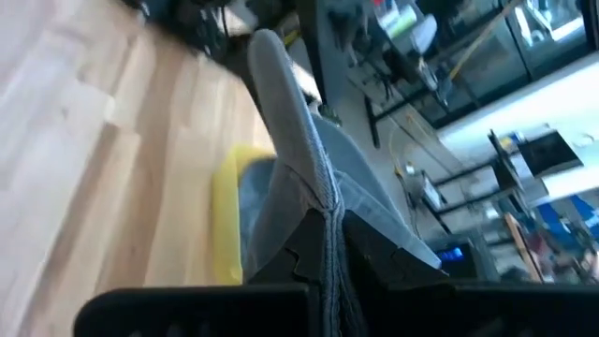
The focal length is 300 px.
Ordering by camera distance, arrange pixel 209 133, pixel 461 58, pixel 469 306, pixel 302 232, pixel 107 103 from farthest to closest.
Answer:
pixel 461 58 → pixel 209 133 → pixel 107 103 → pixel 302 232 → pixel 469 306

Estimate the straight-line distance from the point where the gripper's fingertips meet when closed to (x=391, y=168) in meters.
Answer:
3.36

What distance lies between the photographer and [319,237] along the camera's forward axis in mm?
80

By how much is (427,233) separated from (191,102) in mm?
3264

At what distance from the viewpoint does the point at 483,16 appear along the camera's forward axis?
396.8cm

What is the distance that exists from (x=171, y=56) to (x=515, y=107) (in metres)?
5.72

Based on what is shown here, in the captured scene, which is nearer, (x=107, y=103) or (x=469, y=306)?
(x=469, y=306)

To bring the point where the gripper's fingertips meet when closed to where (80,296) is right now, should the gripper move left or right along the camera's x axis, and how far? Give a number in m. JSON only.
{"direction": "left", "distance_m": 0.220}

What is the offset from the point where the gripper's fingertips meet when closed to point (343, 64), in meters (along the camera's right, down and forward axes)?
(0.017, -0.094, 0.106)

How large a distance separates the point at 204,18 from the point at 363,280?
1.876ft

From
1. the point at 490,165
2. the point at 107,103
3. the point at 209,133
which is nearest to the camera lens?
the point at 107,103

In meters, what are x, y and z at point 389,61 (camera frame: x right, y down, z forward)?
(1.086, -1.388, 3.873)

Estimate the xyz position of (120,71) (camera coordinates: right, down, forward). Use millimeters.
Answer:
(-251, -133, 408)

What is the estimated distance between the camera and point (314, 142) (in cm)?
11.6

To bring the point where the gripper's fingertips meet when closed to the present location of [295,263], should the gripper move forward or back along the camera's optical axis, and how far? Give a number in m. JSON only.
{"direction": "back", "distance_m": 0.043}

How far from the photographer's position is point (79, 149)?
33.0cm

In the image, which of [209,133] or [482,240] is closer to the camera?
[209,133]

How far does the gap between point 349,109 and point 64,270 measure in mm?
3066

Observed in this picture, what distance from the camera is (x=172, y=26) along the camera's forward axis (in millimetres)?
504

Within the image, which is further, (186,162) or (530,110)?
(530,110)

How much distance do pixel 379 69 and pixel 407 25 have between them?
188.6 centimetres

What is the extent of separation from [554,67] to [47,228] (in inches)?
236.49

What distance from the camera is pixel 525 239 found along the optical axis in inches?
99.34

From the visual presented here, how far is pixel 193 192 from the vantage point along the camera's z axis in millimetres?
414

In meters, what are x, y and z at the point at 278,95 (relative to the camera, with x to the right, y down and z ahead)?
(-0.011, -0.032, 0.130)

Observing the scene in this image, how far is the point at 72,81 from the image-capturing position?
35.5 cm

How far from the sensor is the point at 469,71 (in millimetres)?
4667
